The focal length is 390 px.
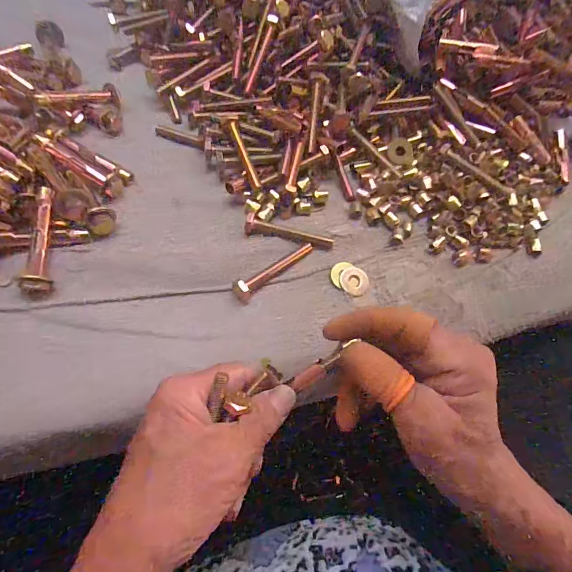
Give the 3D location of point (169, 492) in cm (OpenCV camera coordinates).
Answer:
(-4.9, 8.7, 16.5)

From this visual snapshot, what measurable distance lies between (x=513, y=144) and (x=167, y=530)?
36.3cm

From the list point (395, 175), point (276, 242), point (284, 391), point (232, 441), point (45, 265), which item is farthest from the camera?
point (395, 175)

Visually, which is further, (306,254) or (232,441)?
(306,254)

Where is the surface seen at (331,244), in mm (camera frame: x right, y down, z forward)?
(33, -30, 280)

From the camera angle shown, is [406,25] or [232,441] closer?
[232,441]

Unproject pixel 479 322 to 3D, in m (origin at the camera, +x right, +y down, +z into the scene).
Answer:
(0.137, 0.026, 0.277)

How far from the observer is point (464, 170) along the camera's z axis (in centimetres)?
30.5

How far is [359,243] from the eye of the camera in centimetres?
28.7

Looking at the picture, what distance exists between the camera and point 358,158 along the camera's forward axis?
316 millimetres

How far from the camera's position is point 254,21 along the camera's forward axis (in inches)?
12.62

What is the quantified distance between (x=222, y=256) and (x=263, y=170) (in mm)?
76

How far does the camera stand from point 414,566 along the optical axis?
264 mm

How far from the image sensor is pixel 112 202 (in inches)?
10.67

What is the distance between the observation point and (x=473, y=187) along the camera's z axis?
0.299 meters

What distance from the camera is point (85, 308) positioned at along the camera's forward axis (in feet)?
0.767

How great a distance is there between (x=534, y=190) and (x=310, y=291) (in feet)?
0.688

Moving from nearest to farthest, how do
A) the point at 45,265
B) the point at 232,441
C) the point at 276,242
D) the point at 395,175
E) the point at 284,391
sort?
1. the point at 232,441
2. the point at 284,391
3. the point at 45,265
4. the point at 276,242
5. the point at 395,175

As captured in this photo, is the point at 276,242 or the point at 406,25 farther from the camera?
the point at 406,25

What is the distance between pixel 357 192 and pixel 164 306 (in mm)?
169

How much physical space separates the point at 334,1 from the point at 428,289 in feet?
0.850

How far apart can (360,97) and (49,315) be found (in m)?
0.273

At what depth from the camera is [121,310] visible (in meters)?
0.236
